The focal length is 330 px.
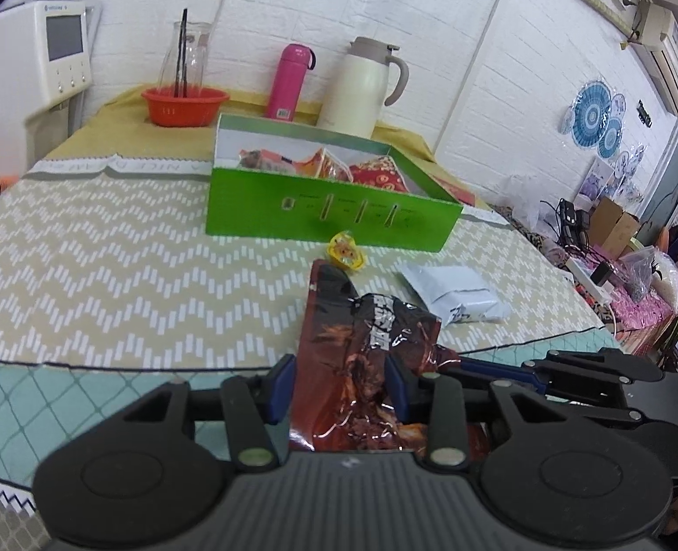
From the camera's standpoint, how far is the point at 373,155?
50.7 cm

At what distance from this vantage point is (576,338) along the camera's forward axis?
34.3 cm

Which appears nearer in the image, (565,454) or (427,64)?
(565,454)

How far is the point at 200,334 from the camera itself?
0.668 ft

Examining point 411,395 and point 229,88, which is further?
point 229,88

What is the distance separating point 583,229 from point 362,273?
49.14 inches

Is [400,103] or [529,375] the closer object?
[529,375]

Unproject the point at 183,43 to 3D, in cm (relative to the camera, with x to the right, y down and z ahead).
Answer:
(-29.0, -42.5, 43.7)

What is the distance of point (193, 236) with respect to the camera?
0.281 metres

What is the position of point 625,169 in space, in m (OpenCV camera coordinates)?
(1.525, -0.587, 1.178)

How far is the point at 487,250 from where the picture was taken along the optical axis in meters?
0.465

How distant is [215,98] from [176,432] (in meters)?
0.608

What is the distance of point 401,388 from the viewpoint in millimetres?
100

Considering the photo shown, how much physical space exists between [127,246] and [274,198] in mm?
141

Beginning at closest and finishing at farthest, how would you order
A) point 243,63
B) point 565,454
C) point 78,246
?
point 565,454 → point 78,246 → point 243,63

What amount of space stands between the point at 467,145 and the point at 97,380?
3.427 ft

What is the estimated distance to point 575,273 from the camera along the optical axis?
0.787m

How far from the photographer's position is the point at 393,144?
2.681 ft

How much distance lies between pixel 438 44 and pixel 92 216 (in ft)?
2.816

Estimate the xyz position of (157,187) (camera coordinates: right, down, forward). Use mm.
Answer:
(-213, -103, 332)

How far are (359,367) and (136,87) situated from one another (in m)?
0.783

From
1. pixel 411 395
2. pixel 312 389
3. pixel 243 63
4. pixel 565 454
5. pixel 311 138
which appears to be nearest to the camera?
pixel 565 454

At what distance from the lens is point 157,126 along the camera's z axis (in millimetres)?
503
